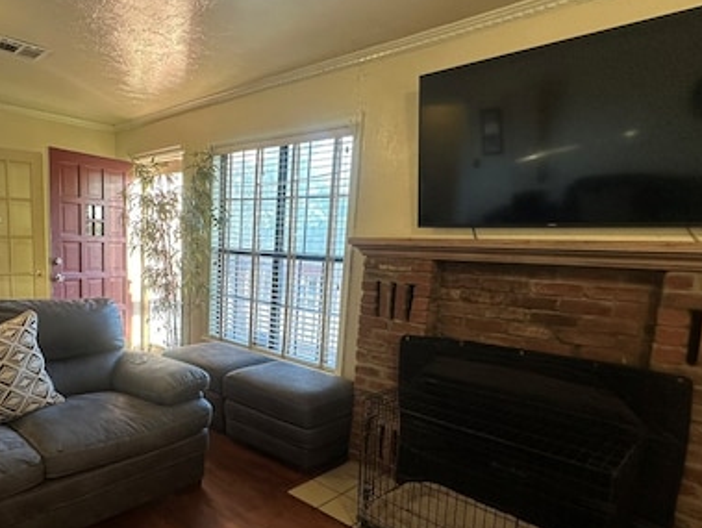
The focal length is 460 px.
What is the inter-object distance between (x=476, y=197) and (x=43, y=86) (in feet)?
10.9

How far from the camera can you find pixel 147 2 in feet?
7.42

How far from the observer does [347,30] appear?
269 centimetres

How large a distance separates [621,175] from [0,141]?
461 centimetres

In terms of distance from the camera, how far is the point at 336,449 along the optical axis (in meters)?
2.71

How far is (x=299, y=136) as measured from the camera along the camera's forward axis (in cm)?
332

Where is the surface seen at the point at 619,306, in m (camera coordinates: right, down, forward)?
(1.08, 0.20, 2.18)

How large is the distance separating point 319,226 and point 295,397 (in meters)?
1.23

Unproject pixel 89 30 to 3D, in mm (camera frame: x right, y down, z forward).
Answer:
(-1480, -1300, 2523)

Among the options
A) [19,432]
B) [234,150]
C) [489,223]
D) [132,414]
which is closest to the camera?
[19,432]

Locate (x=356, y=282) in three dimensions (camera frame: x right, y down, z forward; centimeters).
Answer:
(0, 13, 302)

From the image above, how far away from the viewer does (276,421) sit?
2.61 meters

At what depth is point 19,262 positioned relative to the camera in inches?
155

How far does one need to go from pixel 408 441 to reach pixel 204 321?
2.24m

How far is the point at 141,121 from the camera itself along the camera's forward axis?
176 inches

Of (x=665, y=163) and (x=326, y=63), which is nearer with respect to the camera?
(x=665, y=163)

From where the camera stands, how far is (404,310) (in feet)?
8.57

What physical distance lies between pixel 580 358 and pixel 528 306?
0.31 metres

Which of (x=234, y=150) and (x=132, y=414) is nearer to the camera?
(x=132, y=414)

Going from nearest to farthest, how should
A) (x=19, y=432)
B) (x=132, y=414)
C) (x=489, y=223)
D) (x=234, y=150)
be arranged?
1. (x=19, y=432)
2. (x=132, y=414)
3. (x=489, y=223)
4. (x=234, y=150)

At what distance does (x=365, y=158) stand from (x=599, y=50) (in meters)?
1.22

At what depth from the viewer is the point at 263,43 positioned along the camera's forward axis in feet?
9.24

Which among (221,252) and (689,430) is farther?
(221,252)
